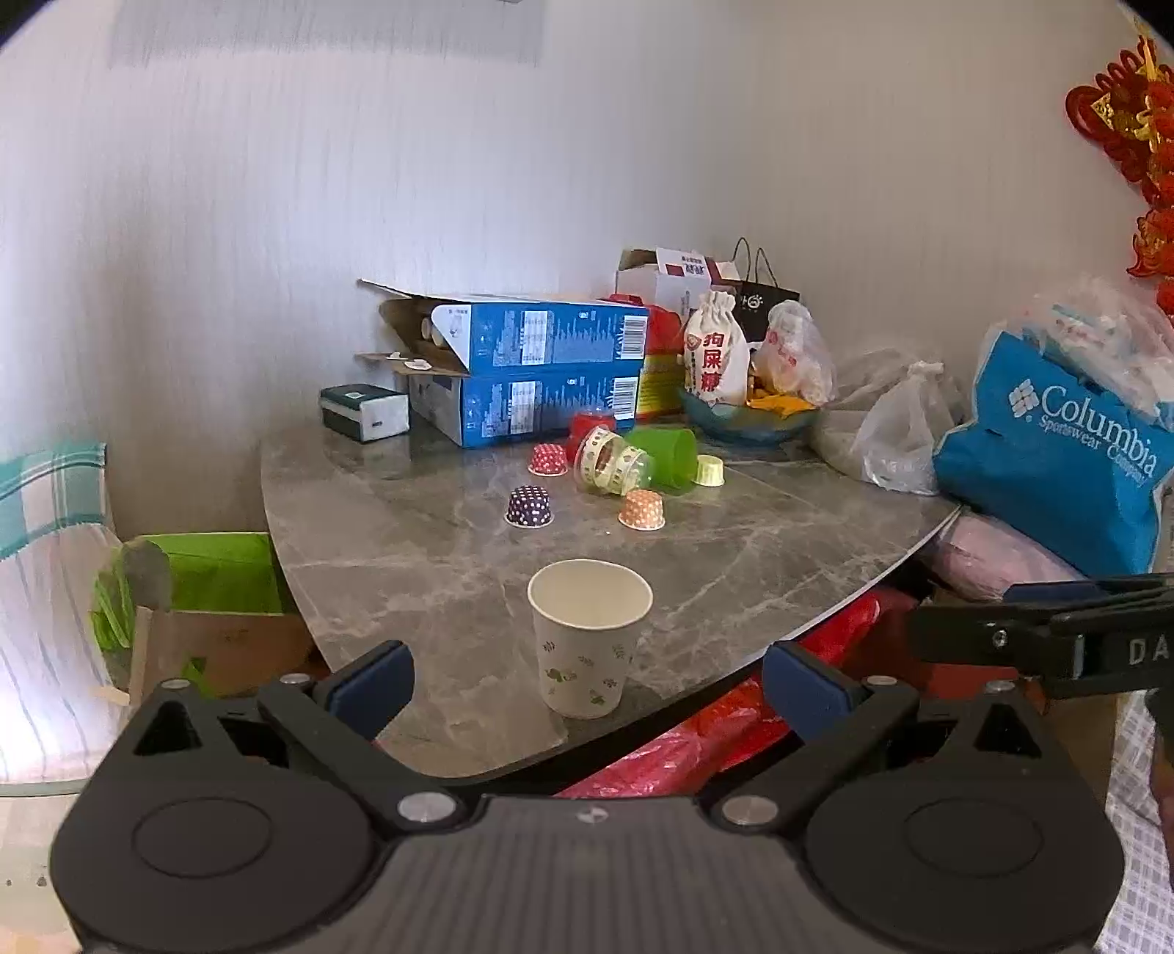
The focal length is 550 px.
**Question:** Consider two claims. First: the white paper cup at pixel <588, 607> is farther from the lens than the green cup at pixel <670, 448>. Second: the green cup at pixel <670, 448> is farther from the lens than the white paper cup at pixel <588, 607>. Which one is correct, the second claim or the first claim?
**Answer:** The second claim.

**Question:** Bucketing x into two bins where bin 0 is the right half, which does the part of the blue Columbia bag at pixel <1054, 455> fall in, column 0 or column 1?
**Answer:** Column 0.

